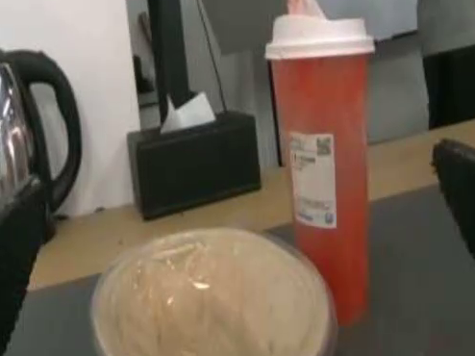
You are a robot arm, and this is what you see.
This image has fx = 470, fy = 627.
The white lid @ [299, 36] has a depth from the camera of 0.36 metres.
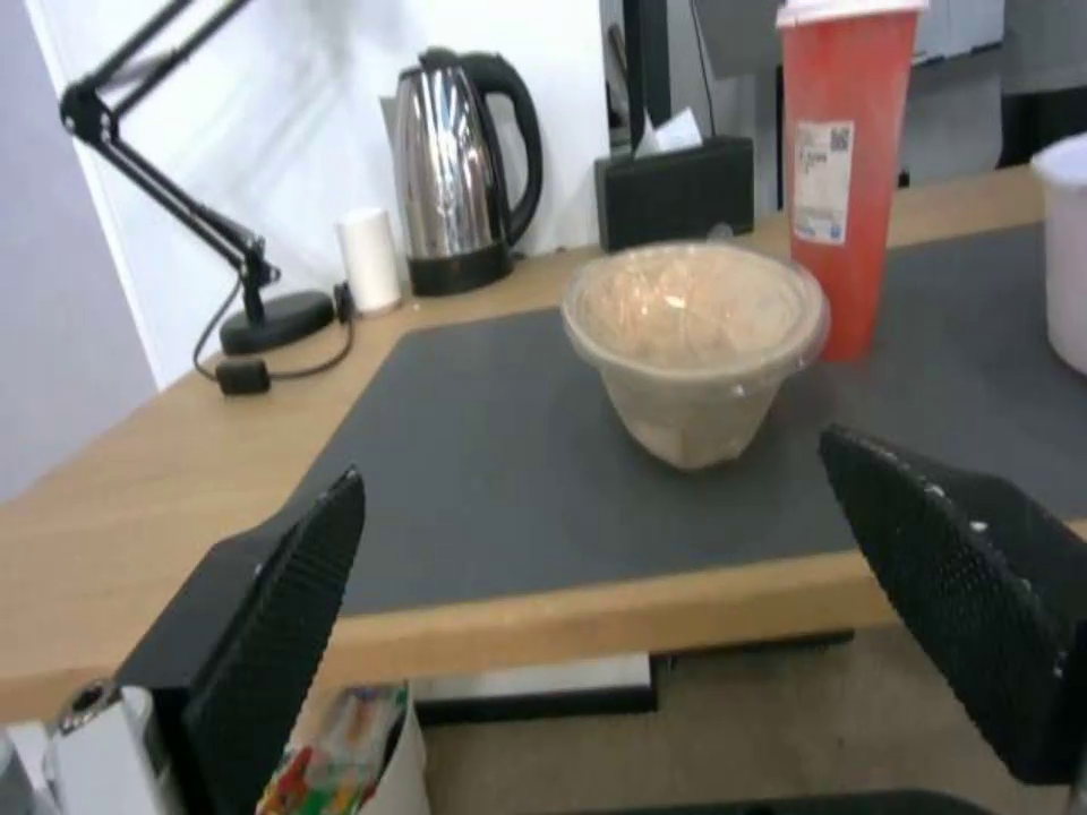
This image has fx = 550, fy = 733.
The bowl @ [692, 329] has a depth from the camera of 0.40 metres.
